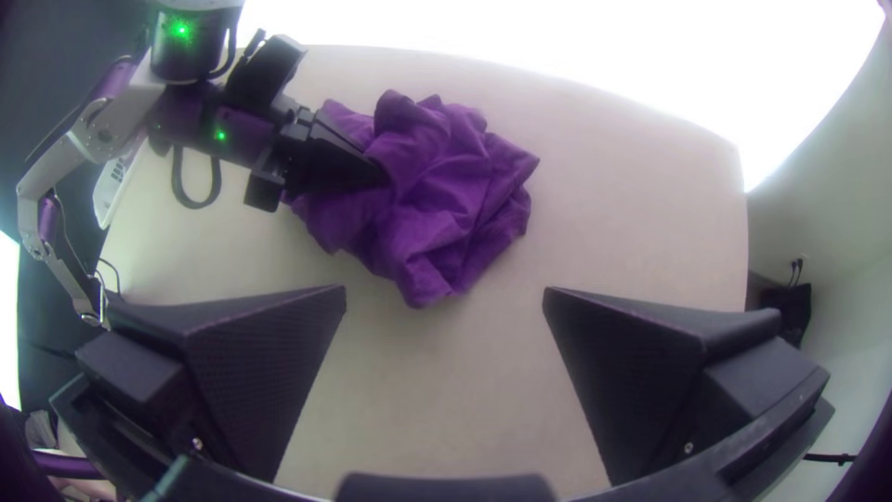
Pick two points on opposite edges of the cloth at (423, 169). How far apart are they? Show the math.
Physical span ~ 19.8 cm
Edges: (362, 262), (464, 107)
Apparent span = sqrt((464 - 362)**2 + (262 - 107)**2) = 186 px
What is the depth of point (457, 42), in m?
0.524
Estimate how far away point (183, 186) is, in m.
0.449
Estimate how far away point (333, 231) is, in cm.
26.0
